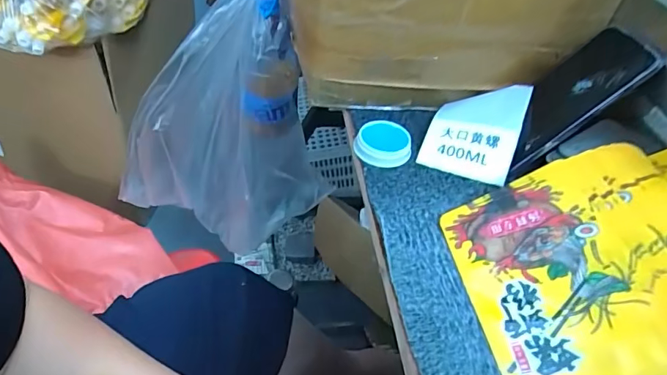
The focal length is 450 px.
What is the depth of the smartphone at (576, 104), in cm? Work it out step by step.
Edge pixels: (507, 178), (664, 59)
Real size across the view ≈ 20.2 cm
Apparent size = sqrt((664 - 507)^2 + (178 - 59)^2) = 197 px
Depth = focal length * real size / apparent size = 450 * 20.2 / 197 = 46.1 cm
